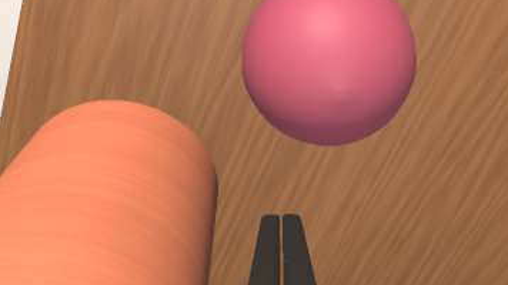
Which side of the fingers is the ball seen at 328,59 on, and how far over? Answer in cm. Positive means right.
+1.1
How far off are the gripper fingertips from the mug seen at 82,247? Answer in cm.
4.6
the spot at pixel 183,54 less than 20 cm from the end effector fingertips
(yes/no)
Yes.
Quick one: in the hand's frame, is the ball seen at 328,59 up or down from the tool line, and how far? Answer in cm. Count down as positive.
-4.1
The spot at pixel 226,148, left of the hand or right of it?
left
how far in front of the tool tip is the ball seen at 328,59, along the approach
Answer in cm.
0.8
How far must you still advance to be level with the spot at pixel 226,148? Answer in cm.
5.4
